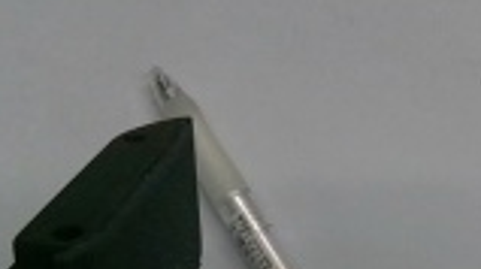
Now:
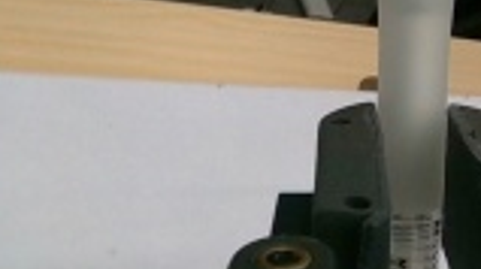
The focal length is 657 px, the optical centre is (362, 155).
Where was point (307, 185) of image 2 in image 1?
out of view
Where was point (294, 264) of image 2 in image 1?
on the gripper
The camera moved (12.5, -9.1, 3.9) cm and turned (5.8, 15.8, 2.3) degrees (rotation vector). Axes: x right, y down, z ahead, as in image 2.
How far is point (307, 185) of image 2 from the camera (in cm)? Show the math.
Match in image 1: out of view, so can't triangulate
Depth by eye ≈ 37.9 cm
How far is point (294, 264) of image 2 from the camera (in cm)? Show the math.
Match in image 1: it moves with the camera, so can't triangulate
Depth by eye ≈ 7.4 cm
